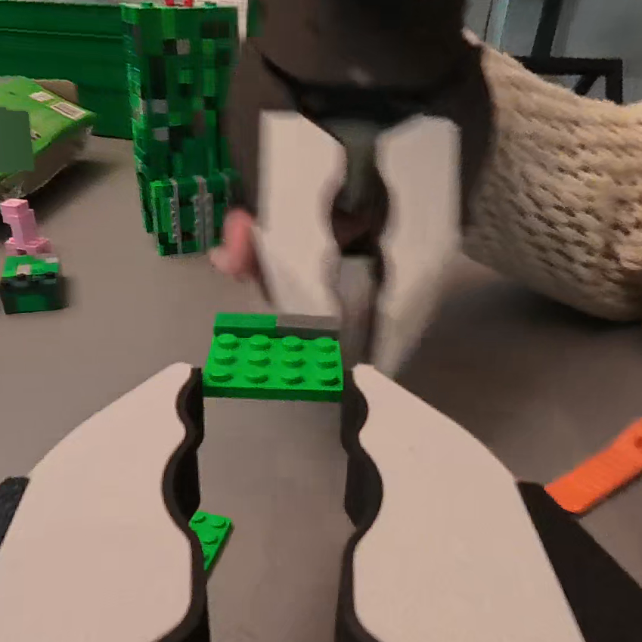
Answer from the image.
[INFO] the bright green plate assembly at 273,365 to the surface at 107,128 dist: 661 millimetres
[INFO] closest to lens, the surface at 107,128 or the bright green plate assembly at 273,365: the bright green plate assembly at 273,365
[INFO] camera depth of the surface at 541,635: 68 millimetres
